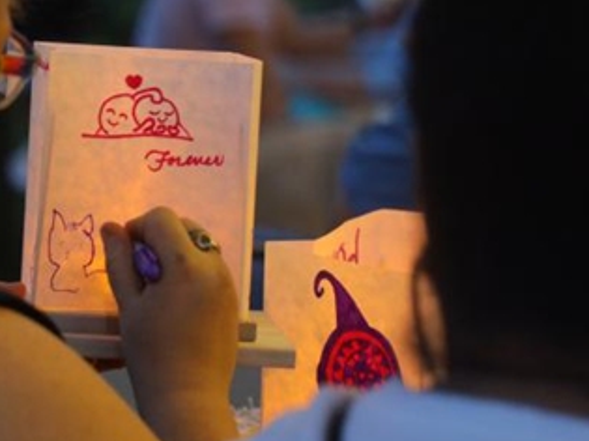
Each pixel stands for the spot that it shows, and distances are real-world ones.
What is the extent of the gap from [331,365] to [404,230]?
0.15m

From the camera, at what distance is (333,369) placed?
1.68 m

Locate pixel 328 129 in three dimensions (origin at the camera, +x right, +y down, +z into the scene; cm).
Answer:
(8, -22, 442)

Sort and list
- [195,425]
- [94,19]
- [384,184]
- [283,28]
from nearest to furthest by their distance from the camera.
[195,425] < [384,184] < [283,28] < [94,19]

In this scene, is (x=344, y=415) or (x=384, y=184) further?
(x=384, y=184)

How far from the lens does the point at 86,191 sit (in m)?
1.64

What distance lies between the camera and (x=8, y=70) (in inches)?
60.3

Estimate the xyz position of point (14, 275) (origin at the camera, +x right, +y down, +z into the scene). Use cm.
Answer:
(-76, 15, 486)

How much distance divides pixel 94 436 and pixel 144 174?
408 millimetres

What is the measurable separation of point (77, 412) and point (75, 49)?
0.45 meters

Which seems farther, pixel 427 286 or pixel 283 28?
pixel 283 28

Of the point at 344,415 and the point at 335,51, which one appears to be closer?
the point at 344,415

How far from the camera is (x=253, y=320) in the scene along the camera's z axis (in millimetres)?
1697

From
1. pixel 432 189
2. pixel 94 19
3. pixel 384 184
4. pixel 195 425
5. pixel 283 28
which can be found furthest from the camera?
pixel 94 19

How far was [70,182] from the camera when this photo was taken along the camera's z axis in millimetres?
1638

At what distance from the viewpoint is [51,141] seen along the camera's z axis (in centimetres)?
163

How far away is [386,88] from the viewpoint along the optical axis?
5.28m

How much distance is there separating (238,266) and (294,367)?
0.38 feet

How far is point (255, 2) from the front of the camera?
527 centimetres

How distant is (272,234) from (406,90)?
6.27 ft

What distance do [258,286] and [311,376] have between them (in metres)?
0.40

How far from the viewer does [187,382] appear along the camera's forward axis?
59.5 inches

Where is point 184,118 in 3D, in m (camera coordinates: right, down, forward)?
(-0.10, -0.09, 1.65)
